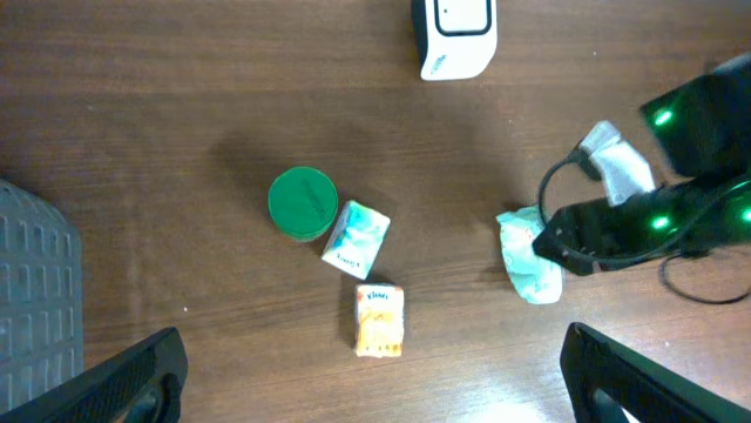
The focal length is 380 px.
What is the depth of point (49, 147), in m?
0.399
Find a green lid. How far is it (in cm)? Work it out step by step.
Position in the image: (303, 199)
Endpoints: (303, 167), (303, 240)
Size in the image = 240 - 167 = 73 px
Real size ≈ 7.0 cm
Depth = focal length * real size / size in the image = 380 * 7.0 / 73 = 36.4 cm
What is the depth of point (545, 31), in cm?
55.5
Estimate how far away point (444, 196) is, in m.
0.481
